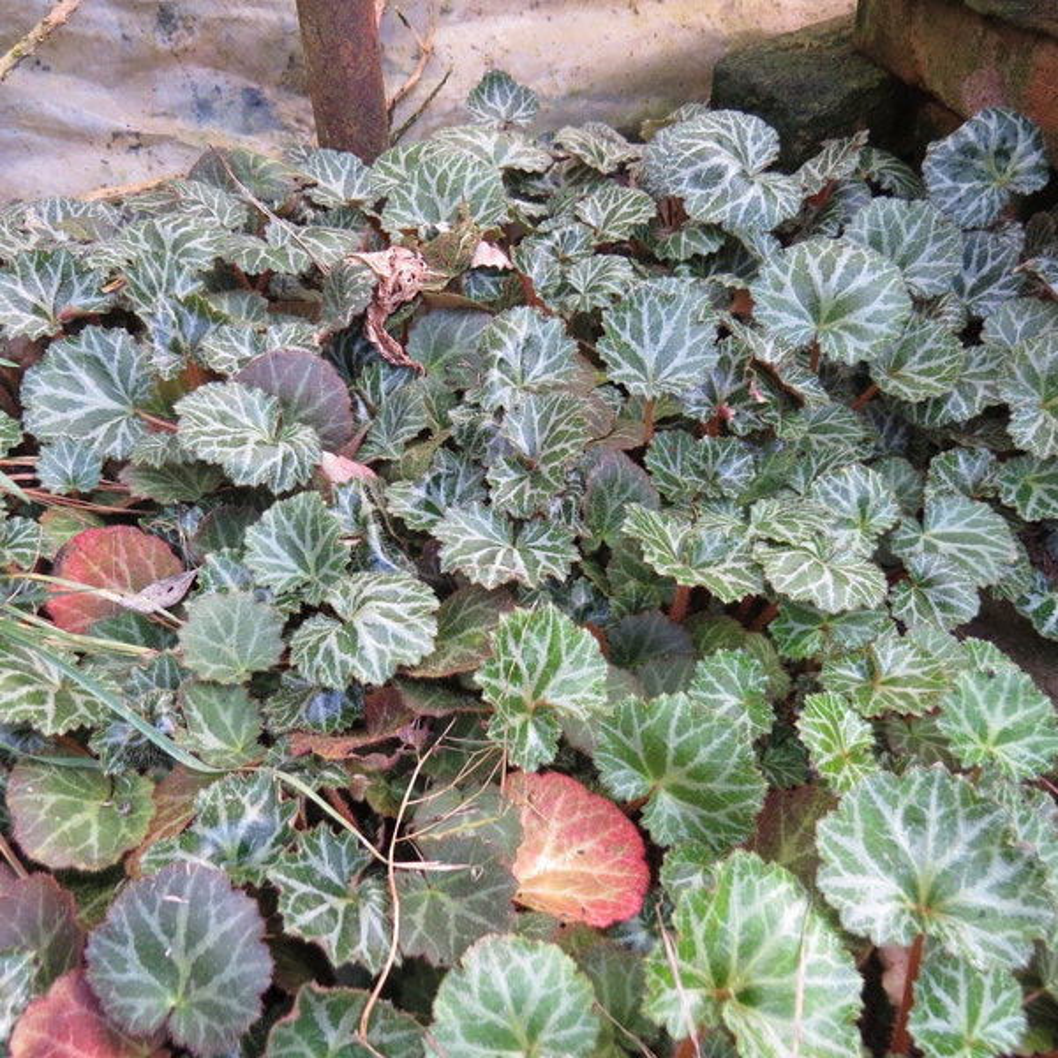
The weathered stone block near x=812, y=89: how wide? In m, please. 0.121 metres
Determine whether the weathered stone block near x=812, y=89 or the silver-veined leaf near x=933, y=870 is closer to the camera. The silver-veined leaf
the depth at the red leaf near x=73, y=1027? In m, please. 0.497 metres
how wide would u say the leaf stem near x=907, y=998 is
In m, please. 0.005 metres
